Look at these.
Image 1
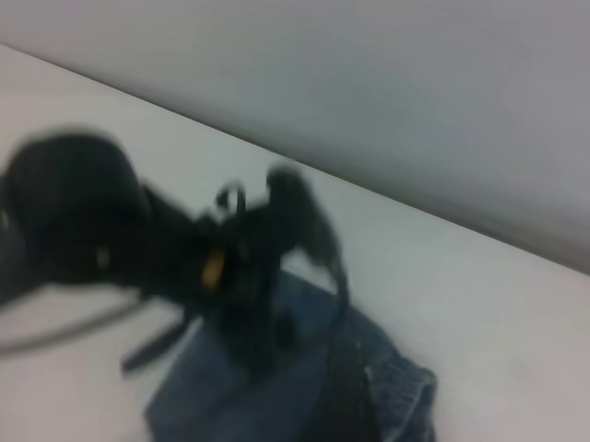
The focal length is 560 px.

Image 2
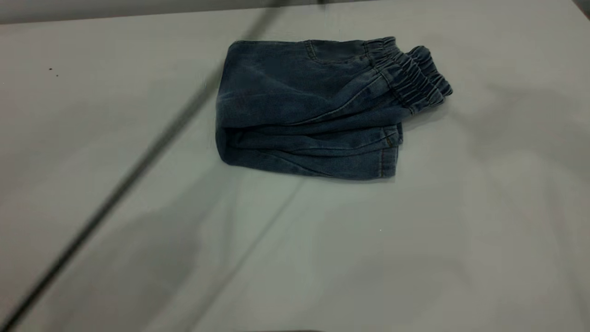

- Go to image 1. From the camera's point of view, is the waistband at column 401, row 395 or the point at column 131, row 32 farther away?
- the point at column 131, row 32
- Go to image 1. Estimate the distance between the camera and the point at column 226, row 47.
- roughly 709 mm
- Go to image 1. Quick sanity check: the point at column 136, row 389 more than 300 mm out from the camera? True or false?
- true
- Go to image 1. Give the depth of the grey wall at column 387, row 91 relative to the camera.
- roughly 620 mm
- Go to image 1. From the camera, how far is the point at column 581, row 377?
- roughly 573 mm
